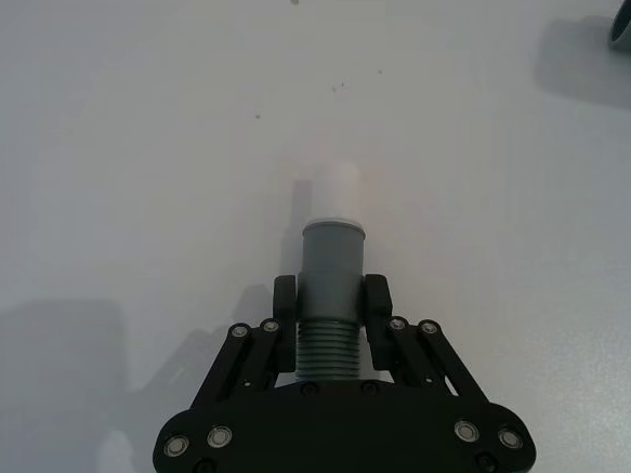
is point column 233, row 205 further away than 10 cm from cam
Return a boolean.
True
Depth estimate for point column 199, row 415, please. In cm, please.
Around 10.5 cm.
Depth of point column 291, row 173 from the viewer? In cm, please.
Around 20.5 cm.
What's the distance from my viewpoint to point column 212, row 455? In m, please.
Around 0.095 m.
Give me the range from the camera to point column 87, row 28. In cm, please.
Around 23.0 cm.
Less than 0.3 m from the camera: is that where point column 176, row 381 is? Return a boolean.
True
